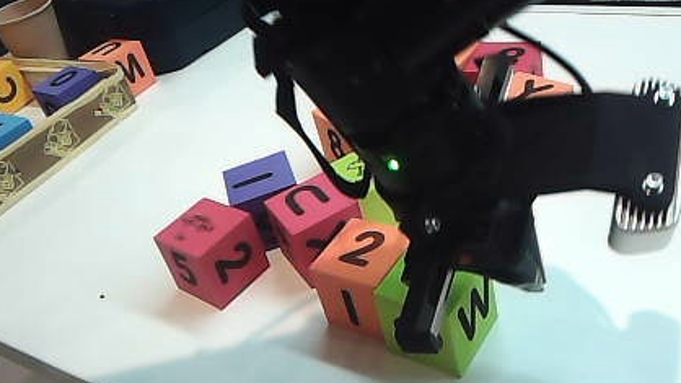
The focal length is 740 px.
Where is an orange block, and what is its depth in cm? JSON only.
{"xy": [359, 258], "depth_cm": 44.5}
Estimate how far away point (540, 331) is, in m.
0.433
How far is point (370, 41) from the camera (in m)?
0.263
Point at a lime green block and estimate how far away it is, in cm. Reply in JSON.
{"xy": [471, 312], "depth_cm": 41.2}
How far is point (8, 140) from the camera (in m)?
0.709
